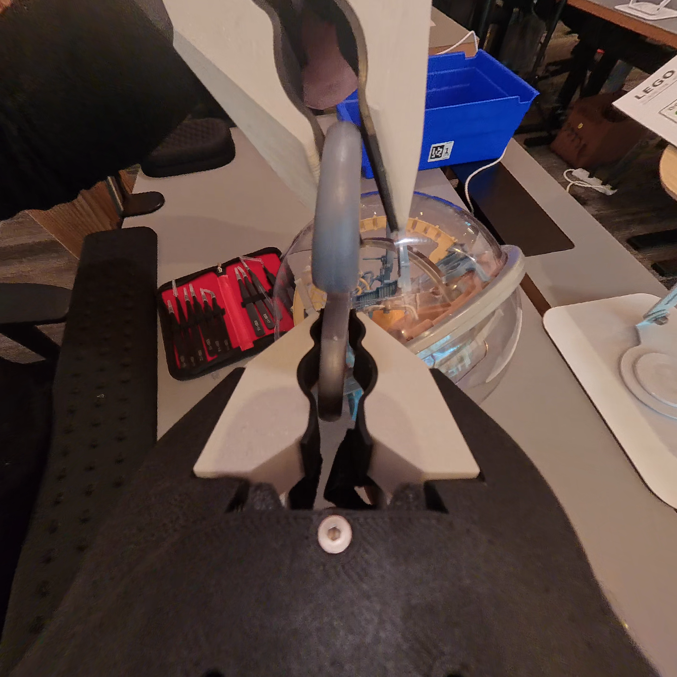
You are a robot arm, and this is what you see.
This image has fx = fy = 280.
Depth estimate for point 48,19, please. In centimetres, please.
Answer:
18.2 cm.
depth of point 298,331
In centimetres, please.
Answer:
11.2 cm.
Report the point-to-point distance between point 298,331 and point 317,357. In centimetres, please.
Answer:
1.4 cm.
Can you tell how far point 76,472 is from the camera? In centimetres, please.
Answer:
26.6 cm.
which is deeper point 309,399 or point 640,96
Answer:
Point 640,96.
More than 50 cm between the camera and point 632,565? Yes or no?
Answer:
No.
